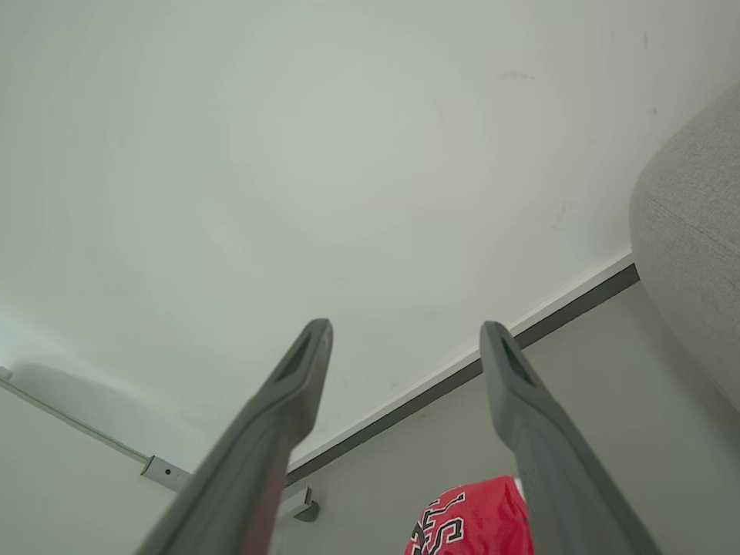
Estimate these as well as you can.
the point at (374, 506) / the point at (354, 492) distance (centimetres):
9.1
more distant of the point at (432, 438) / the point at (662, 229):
point at (432, 438)
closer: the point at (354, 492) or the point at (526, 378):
point at (526, 378)
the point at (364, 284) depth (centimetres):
73.2
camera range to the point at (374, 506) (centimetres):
79.1
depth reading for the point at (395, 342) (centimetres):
79.9
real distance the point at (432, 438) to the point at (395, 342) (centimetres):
23.4
